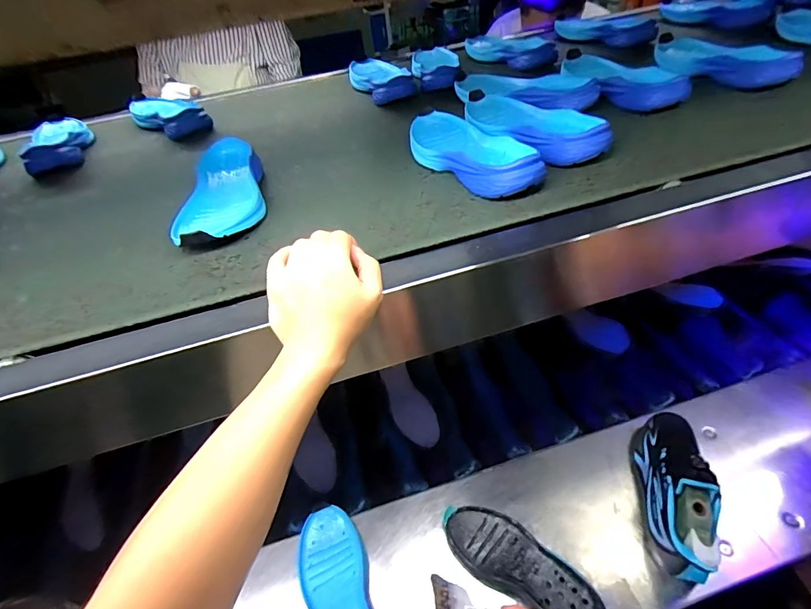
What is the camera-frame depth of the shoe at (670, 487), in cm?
58.2
